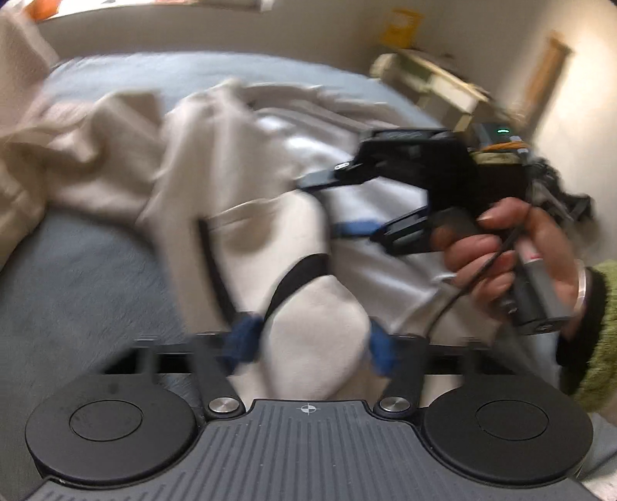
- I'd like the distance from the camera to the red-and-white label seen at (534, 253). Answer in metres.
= 0.149
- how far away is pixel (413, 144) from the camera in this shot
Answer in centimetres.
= 17.8
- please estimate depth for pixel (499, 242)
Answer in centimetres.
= 16.0
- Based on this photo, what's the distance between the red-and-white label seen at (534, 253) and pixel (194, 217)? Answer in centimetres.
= 24.6
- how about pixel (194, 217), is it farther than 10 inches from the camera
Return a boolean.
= False
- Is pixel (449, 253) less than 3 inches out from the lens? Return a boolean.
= False
